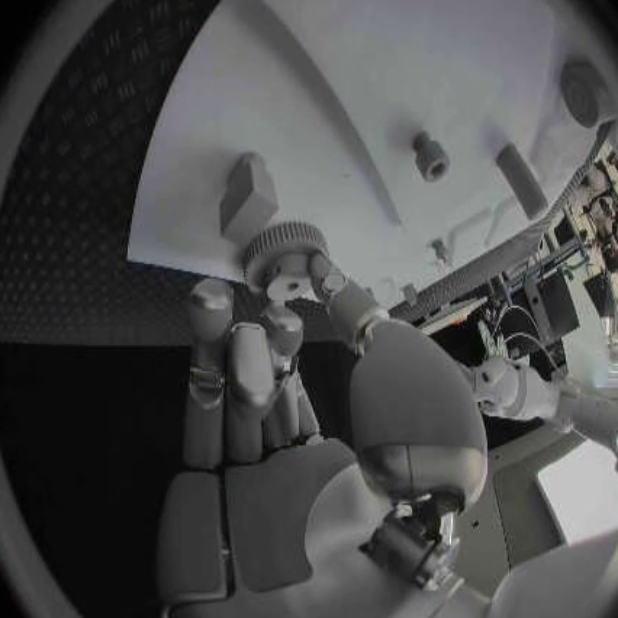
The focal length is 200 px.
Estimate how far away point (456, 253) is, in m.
0.208
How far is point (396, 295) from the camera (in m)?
0.313
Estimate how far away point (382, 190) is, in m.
0.105
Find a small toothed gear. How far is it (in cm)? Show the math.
Position in the image: (260, 260)
Edge pixels: (244, 270), (316, 229)
Apparent span = √((316 − 244)² + (270 − 229)²) = 83 px
Actual span ≈ 4.8 cm
Distance from the camera = focal length × actual span / apparent span = 200 × 4.8 / 83 = 11.6 cm
